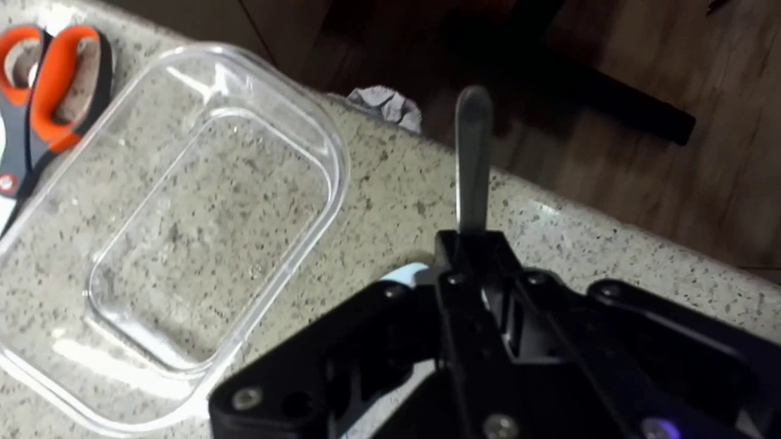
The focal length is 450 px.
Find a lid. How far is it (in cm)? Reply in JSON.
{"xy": [155, 246], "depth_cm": 28.4}
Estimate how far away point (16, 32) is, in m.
0.28
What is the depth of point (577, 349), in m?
0.09
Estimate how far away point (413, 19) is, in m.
1.15
